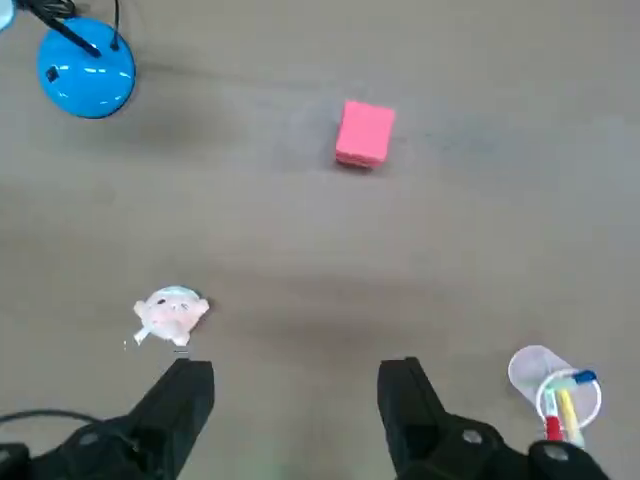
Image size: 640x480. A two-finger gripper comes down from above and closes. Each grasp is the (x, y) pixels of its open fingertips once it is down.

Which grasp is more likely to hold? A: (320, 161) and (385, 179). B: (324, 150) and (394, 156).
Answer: B

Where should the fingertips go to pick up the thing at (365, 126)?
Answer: [[331, 128], [393, 140]]

